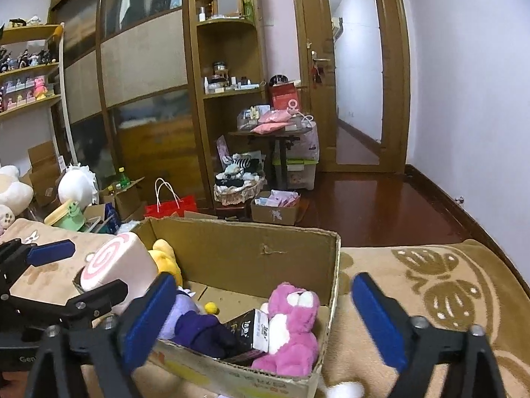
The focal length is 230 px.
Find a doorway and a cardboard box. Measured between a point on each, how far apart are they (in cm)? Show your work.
Doorway: pixel (351, 22), depth ≈ 124.5 cm
Cardboard box: pixel (285, 216), depth ≈ 117.9 cm
Gap in the image plane ≈ 159.3 cm
Depth gap = 124.5 - 117.9 = 6.6 cm
Straight-line distance = sqrt(gap in the image plane^2 + depth gap^2) = sqrt(159.3^2 + 6.6^2) = 159.4 cm
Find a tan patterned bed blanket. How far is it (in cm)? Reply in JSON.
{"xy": [438, 292], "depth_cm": 23.3}
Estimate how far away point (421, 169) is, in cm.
152.6
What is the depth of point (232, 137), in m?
1.417
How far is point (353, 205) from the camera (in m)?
1.402
